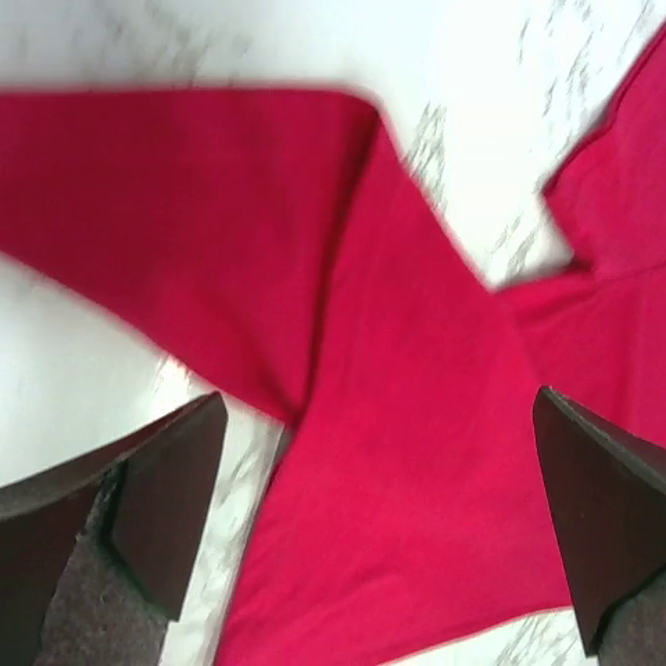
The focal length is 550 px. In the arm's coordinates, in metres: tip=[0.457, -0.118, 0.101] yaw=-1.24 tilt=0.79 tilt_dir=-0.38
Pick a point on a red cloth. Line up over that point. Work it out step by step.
Red cloth: at (255, 228)
Where the gripper would land: (262, 329)
Offset right in the image ~ 0.000 m
Offset up in the image ~ 0.039 m
Image right, in the arm's axes = (cos(yaw), sin(yaw)) = (cos(-1.24), sin(-1.24)) = (0.325, -0.946)
Image up, in the arm's axes = (-sin(yaw), cos(yaw)) = (0.946, 0.325)
Move = offset right * image right + offset up * image up = 0.000 * (0.325, -0.946) + 0.039 * (0.946, 0.325) = (0.037, 0.013) m
New position = tip + move = (0.457, -0.118) + (0.037, 0.013) = (0.494, -0.105) m
Length of the move = sqrt(0.037**2 + 0.013**2) = 0.039 m
Lined up to begin with (within 0.02 m)? 0.039 >= 0.02, so no
